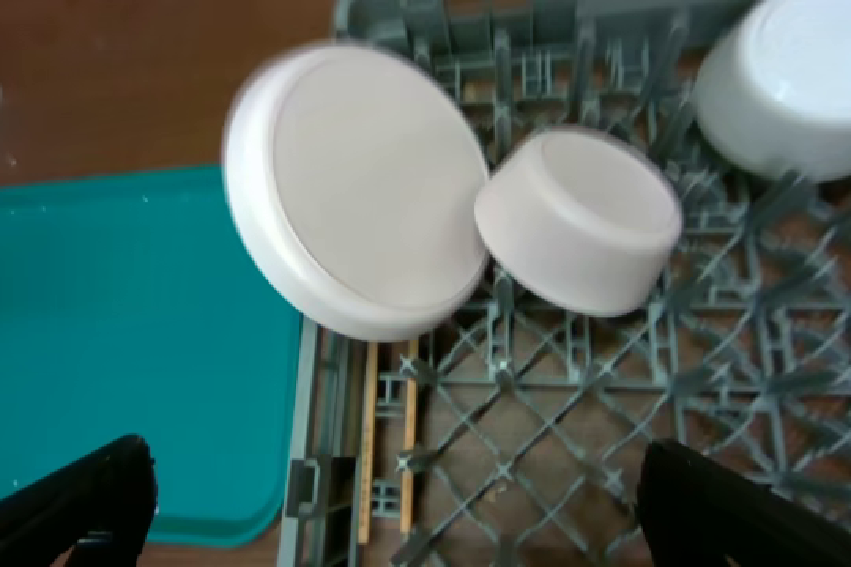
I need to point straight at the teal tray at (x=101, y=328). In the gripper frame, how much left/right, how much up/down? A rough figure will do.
left: 261 mm, down: 152 mm
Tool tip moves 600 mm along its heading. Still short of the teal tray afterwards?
no
